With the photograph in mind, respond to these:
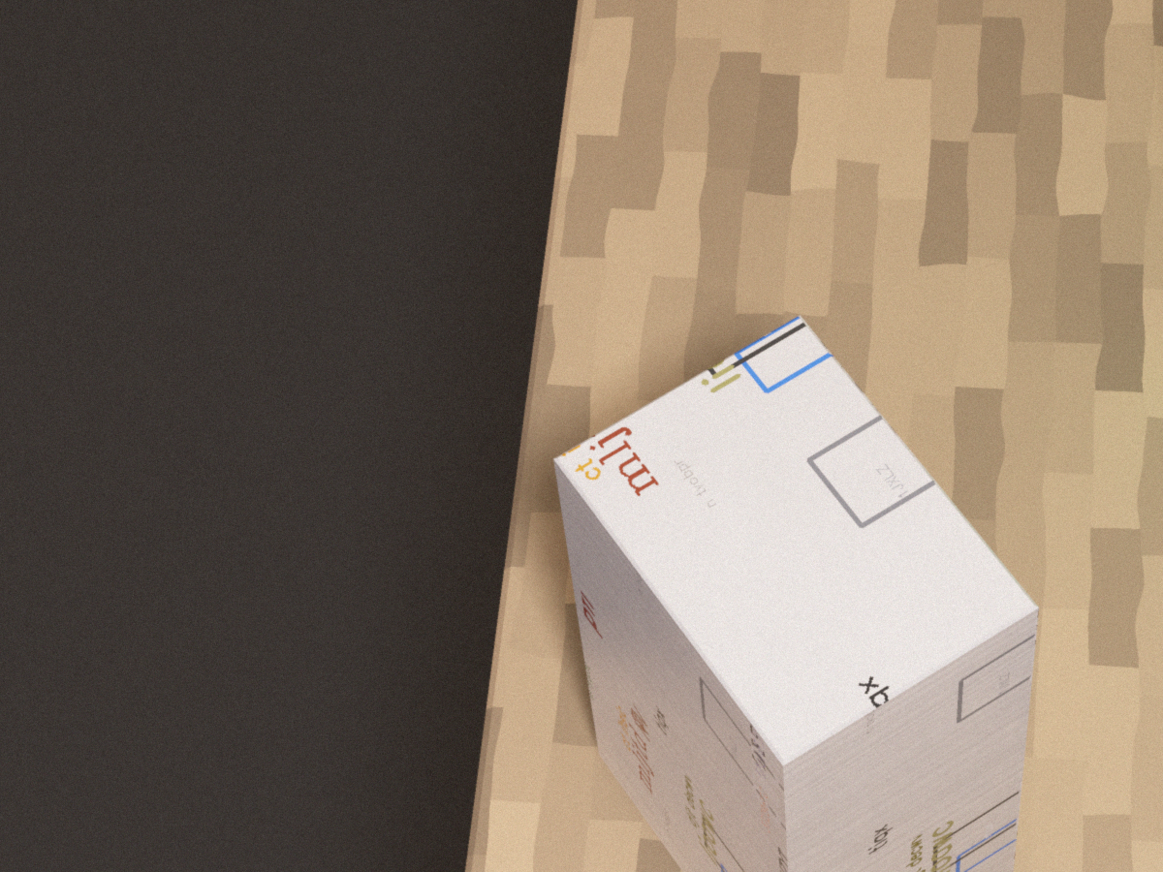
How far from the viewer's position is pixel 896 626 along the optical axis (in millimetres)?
759

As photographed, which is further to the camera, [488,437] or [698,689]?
[488,437]

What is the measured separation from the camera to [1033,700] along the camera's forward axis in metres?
0.926

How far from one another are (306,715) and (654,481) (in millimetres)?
937

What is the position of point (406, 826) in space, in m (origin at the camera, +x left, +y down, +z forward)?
(0.085, 0.191, 1.664)

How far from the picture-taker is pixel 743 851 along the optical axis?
2.709 ft

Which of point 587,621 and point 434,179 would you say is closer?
point 587,621

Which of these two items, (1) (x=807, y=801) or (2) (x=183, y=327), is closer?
(1) (x=807, y=801)

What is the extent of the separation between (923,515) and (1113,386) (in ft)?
0.711

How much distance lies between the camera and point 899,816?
2.655 ft

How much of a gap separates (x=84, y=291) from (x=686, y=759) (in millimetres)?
1061

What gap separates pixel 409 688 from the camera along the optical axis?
1.702m

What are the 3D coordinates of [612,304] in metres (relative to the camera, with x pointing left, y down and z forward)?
(-0.009, -0.038, 1.000)

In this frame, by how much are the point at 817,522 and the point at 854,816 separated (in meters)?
0.072

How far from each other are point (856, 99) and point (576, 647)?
0.661 feet

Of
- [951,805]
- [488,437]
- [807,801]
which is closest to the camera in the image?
[807,801]

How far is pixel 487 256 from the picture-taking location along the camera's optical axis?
6.005 ft

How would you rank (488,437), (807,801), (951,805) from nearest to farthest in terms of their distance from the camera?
(807,801)
(951,805)
(488,437)

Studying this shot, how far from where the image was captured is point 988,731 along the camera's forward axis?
80.0cm

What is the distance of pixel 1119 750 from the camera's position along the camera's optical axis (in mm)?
916

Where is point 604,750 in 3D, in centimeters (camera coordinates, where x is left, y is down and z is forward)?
(-0.6, 8.4, 91.6)

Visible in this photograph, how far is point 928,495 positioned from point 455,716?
936 millimetres

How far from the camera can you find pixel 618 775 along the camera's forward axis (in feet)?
3.006
